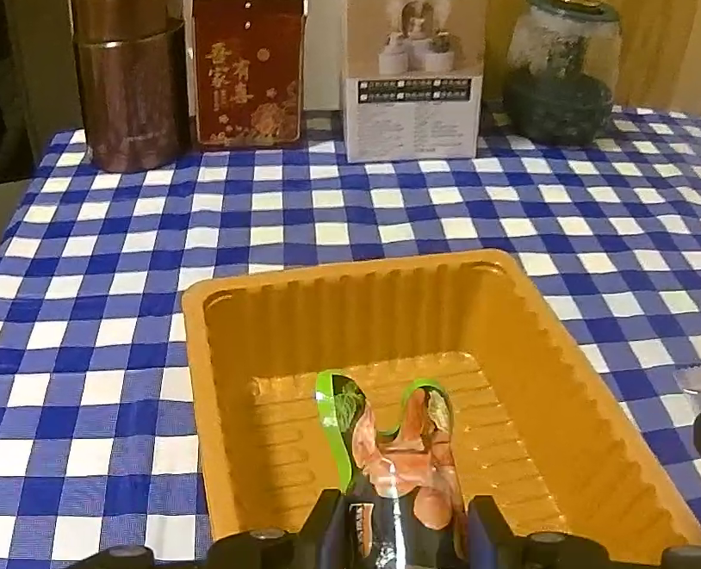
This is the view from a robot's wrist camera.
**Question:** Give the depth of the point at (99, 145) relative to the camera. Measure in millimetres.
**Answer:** 607 millimetres

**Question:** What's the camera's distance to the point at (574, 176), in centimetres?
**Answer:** 63.1 centimetres

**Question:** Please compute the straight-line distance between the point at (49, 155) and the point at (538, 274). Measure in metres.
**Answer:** 0.525 metres

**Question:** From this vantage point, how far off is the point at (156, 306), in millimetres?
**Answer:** 461 millimetres

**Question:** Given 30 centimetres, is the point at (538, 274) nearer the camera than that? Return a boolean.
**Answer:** false

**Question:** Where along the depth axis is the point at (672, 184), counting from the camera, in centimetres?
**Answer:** 63.1 centimetres

